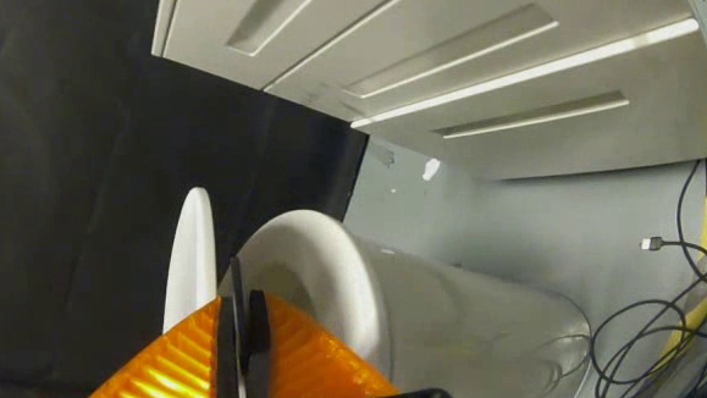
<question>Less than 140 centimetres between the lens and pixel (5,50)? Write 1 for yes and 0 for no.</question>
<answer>1</answer>
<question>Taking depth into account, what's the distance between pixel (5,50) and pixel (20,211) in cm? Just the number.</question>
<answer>49.4</answer>
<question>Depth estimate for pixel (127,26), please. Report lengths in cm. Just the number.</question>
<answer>83.5</answer>
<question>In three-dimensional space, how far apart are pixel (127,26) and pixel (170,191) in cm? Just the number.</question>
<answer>53.1</answer>
